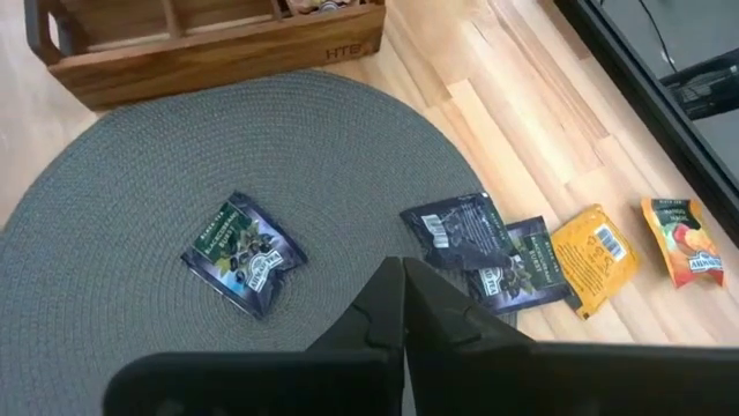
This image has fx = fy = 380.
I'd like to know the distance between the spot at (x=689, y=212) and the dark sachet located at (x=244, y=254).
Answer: They're about 36.9 centimeters apart.
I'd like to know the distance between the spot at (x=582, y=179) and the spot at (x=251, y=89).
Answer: They're about 29.4 centimeters apart.
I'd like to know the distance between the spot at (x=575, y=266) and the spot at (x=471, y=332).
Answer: They're about 27.3 centimeters apart.
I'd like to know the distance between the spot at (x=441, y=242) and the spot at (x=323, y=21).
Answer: They're about 18.8 centimeters apart.
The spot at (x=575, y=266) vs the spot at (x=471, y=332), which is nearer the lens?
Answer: The spot at (x=471, y=332), by the look of it.
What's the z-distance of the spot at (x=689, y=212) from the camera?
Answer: I'd estimate 31.8 centimeters.
